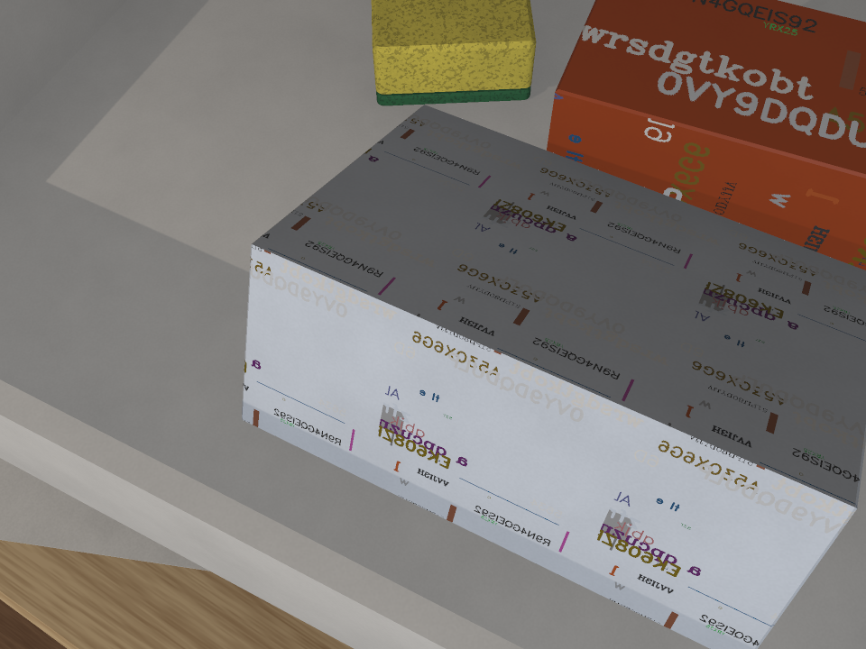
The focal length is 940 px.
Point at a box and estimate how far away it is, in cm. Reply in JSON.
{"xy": [569, 370], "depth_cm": 22.4}
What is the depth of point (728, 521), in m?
0.222
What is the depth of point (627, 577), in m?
0.247
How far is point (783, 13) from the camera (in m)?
0.310
